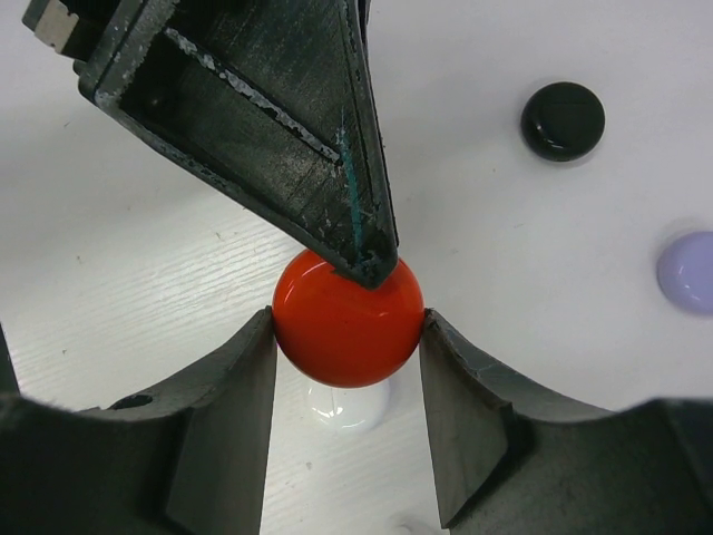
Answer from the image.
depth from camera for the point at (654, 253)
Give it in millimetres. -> 264 millimetres.
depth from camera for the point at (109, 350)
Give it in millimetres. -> 265 millimetres.
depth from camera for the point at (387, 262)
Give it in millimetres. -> 119 millimetres.
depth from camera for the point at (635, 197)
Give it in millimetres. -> 269 millimetres.
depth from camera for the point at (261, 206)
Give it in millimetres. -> 113 millimetres.
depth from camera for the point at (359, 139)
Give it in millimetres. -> 108 millimetres.
